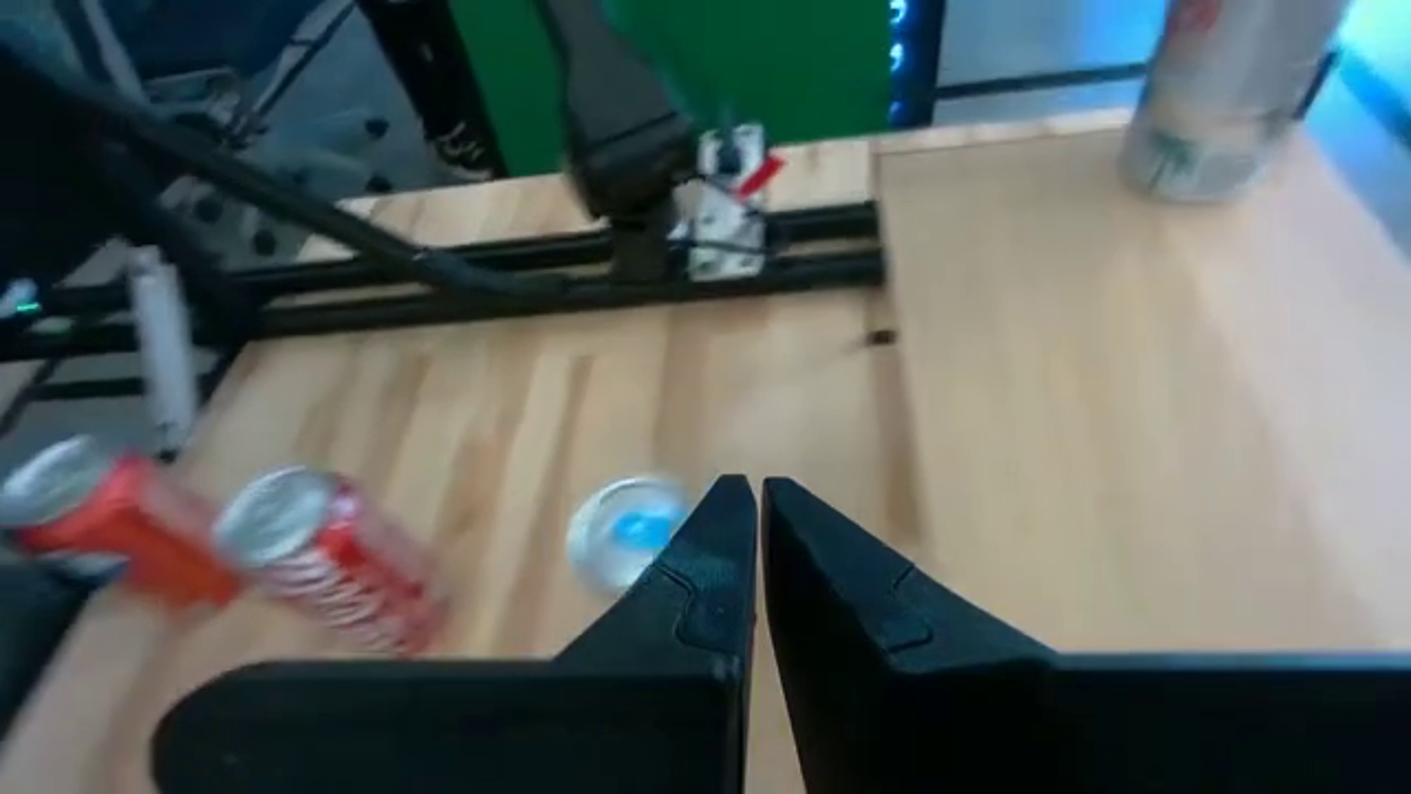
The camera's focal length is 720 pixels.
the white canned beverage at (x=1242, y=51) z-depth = 264 millimetres
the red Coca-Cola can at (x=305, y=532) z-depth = 323 millimetres
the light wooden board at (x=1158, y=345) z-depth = 274 millimetres
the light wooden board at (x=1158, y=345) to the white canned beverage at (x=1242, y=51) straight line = 111 millimetres
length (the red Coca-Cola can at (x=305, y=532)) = 128 millimetres
